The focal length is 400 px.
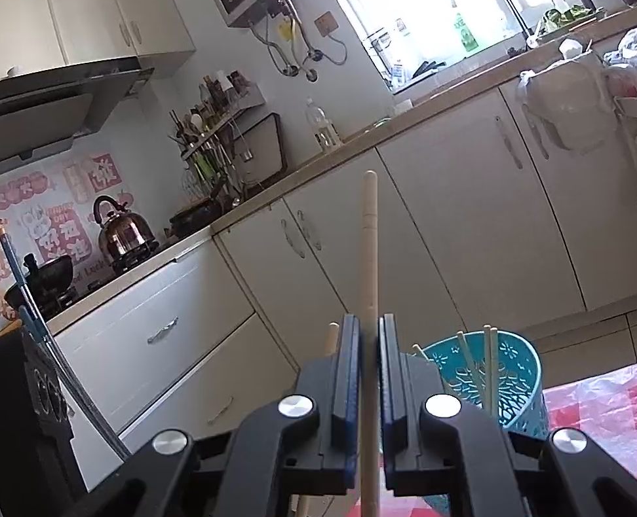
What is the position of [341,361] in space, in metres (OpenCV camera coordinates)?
(0.005, 0.026, 0.099)

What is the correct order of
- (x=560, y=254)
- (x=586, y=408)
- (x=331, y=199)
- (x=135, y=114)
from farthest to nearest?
(x=135, y=114) > (x=331, y=199) > (x=560, y=254) > (x=586, y=408)

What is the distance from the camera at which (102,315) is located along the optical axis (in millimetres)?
1090

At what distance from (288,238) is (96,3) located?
148.2cm

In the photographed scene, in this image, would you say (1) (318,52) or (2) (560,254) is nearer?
(2) (560,254)

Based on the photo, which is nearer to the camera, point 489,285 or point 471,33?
point 489,285

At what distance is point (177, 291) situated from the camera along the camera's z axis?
1.328 meters

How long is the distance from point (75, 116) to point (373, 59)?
132.2 centimetres

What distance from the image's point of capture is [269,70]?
5.540ft

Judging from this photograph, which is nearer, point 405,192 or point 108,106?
point 405,192

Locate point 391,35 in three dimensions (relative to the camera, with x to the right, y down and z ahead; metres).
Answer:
(0.282, -0.921, 1.461)

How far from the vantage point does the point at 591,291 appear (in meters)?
0.920

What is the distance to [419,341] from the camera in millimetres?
1282

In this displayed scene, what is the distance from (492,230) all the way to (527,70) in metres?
0.432

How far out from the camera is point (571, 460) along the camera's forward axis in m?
0.056

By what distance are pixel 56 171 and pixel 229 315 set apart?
1.071m

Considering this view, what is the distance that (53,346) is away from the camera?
0.713 metres

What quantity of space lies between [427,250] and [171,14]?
1804mm

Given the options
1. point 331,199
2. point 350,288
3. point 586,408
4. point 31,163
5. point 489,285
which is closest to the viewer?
point 586,408

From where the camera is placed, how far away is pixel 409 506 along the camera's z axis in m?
0.347

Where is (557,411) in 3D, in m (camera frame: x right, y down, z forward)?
(0.242, 0.167, 0.346)

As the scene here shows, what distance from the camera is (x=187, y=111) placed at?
1.945 m

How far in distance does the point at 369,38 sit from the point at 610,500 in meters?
1.733
